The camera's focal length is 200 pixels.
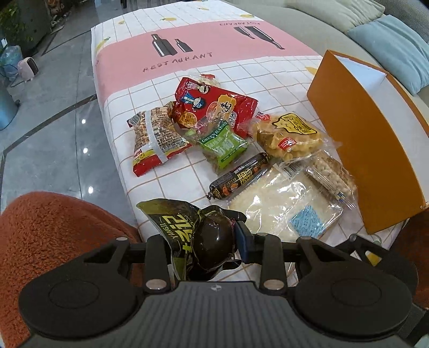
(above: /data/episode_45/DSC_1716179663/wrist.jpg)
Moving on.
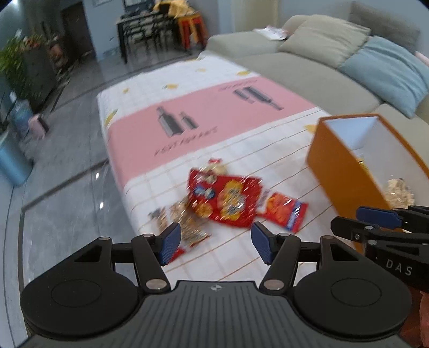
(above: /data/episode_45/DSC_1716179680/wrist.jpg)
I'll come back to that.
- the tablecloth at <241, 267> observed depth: 28.1 cm.
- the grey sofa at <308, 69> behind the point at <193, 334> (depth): 72.7 cm.
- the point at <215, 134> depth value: 48.4 cm.
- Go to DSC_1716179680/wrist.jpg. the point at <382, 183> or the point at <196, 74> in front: The point at <382, 183>.
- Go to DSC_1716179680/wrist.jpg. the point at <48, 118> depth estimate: 167.6 cm.
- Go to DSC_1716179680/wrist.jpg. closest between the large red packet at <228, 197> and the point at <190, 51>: The large red packet at <228, 197>.
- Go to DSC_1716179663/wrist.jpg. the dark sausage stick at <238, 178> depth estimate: 23.6 cm.
